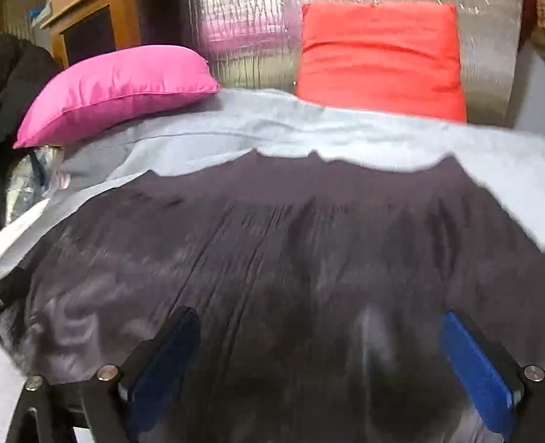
pixel <180, 76> or the dark jacket seen at <313, 268> farther away = Pixel <180, 76>
viewer distance to pixel <335, 232> = 220 millimeters
3D distance between pixel <100, 143> and the dark jacket seen at <313, 268> = 509 millimeters
measured depth of pixel <100, 143> = 507 millimeters
depth margin pixel <469, 191> over pixel <458, 277> = 67 millimeters
which nearer pixel <188, 214> vs pixel <378, 53> = Pixel <188, 214>
